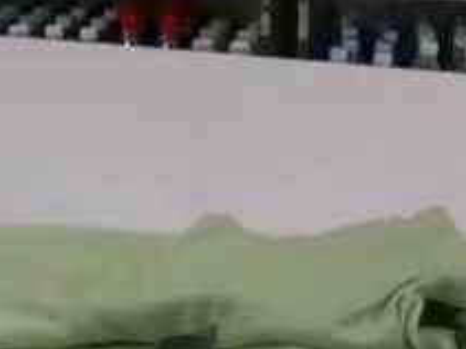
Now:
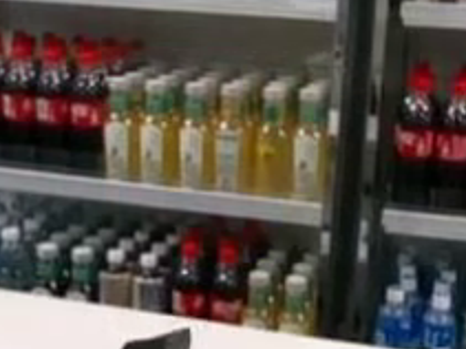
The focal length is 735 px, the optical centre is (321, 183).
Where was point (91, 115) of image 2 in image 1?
out of view
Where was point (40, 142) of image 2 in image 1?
out of view
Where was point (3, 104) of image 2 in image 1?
out of view
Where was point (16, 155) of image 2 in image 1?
out of view
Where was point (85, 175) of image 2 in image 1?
out of view
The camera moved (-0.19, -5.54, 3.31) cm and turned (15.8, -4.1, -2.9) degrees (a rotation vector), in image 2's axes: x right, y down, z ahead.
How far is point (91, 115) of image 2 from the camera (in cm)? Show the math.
In image 1: out of view, so can't triangulate
Depth by eye ≈ 137.4 cm
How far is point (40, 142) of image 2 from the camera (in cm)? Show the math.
In image 1: out of view, so can't triangulate
Depth by eye ≈ 140.9 cm
